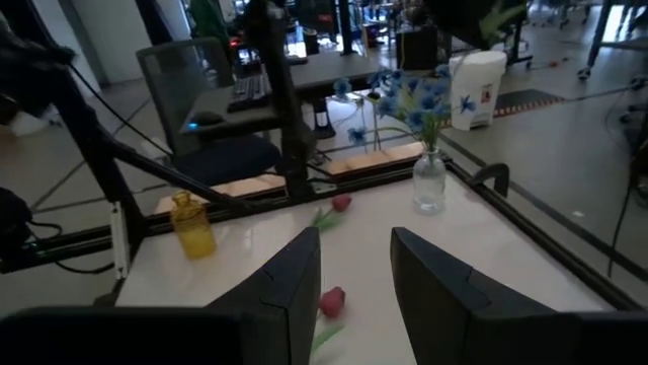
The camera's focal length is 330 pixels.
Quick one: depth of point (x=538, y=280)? 49.3 cm
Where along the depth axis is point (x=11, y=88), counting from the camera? 51.4 cm
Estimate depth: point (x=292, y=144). 69.2 cm
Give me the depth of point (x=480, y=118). 296.8 cm
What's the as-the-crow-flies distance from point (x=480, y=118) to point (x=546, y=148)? 62.3 cm
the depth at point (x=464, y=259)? 55.0 cm
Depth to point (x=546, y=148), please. 253.4 cm
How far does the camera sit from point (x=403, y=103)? 54.3 cm
